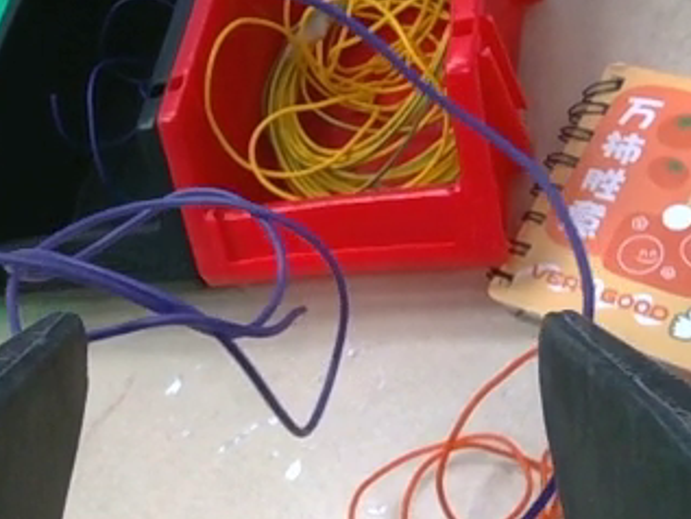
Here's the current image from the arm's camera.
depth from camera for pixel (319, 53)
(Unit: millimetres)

382

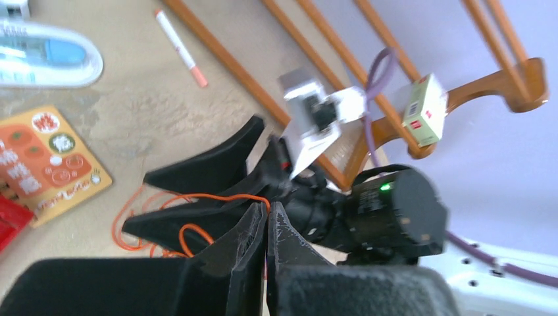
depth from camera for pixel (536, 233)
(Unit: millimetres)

552

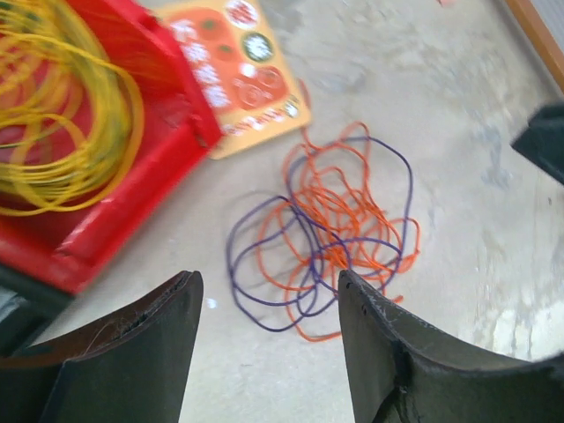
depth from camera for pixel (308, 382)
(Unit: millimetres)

262

